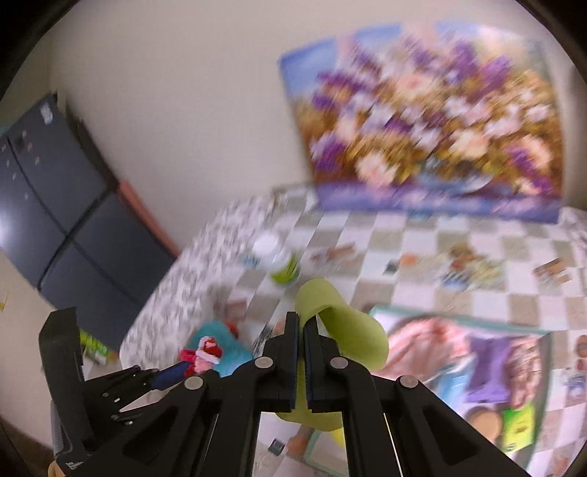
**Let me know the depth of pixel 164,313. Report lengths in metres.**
roughly 0.541 metres

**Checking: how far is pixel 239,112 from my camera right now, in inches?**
roughly 21.0 inches

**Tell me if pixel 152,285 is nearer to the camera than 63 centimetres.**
no

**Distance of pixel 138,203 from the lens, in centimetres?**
roughly 127.0 centimetres

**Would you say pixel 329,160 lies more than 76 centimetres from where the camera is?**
no

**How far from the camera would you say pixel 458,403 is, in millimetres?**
roughly 180 millimetres

